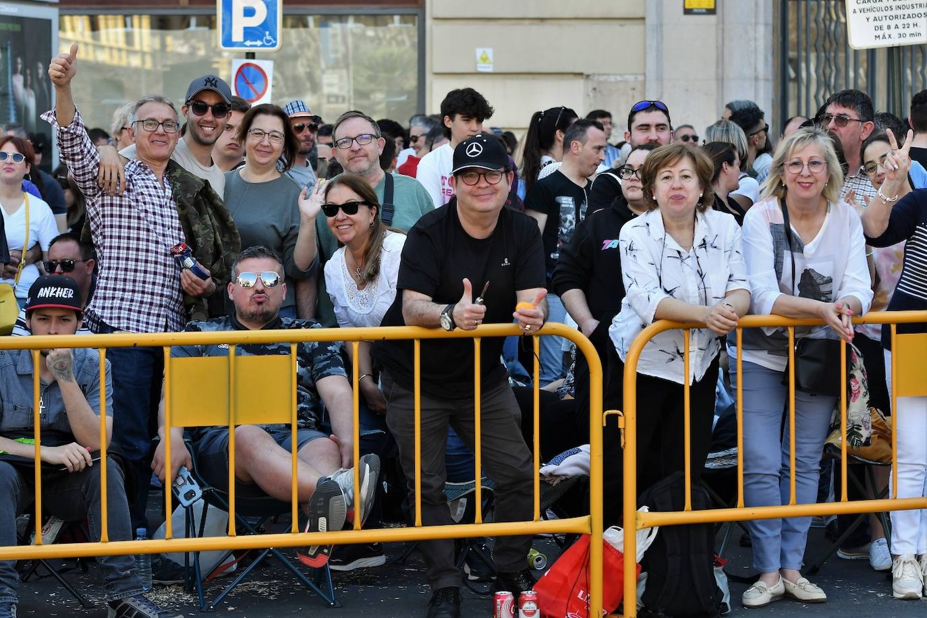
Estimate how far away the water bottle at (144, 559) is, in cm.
1116.1
